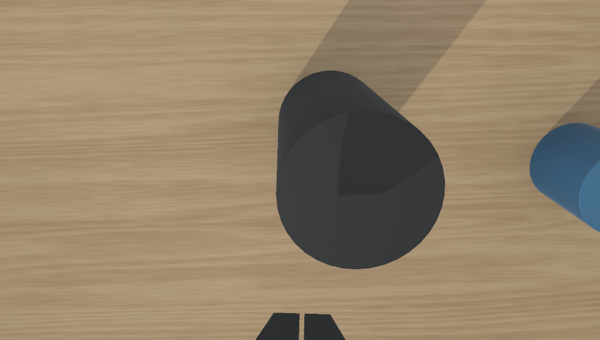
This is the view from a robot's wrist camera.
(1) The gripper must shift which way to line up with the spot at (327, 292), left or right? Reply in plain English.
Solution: Going by the photo, right.
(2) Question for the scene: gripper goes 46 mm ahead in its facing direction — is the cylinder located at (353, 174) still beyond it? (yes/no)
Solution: no
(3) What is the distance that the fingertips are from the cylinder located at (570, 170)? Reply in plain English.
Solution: Around 131 mm to the cylinder located at (570, 170).
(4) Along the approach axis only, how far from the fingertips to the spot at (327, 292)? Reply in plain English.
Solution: About 107 mm, forward only.
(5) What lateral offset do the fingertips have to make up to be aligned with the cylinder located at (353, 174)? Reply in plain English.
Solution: Roughly 12 mm to the right for the cylinder located at (353, 174).
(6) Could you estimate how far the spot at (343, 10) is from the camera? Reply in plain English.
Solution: 173 mm or so.
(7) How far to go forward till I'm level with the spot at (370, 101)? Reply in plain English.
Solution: That'd be 47 mm.
